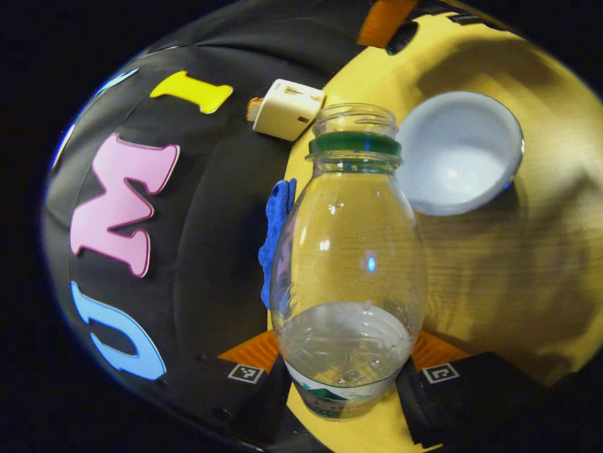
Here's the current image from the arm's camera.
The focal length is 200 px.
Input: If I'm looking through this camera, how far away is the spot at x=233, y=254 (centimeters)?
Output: Approximately 48.2 centimeters.
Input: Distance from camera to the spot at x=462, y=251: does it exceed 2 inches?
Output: Yes
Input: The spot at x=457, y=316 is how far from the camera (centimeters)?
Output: 9.0 centimeters from the camera.
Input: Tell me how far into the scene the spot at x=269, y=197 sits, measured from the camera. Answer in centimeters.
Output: Around 51.9 centimeters.
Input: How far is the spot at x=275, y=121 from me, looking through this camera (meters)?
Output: Looks like 0.484 meters.
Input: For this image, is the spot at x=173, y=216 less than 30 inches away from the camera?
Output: Yes
